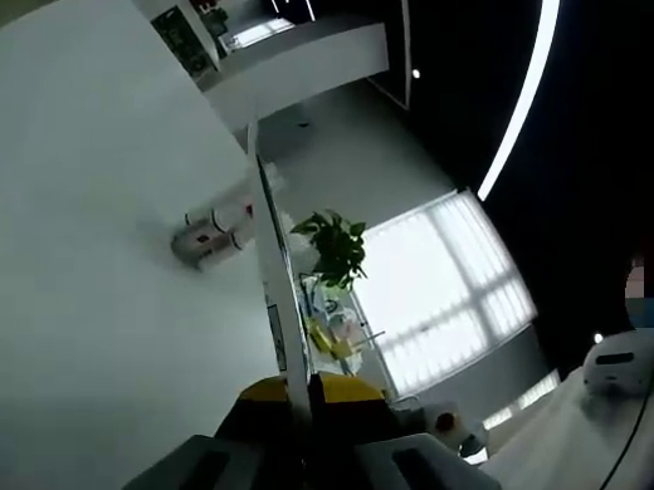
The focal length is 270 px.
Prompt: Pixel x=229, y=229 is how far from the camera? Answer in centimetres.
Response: Around 36.8 cm.

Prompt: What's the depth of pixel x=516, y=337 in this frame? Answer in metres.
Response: Around 2.170 m.

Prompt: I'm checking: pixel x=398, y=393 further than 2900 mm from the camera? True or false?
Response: False.

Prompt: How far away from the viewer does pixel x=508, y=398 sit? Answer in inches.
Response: Around 76.8 in.

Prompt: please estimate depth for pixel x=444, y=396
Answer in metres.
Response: Around 2.125 m.

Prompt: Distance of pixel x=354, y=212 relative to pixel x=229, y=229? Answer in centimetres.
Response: Around 256.6 cm.

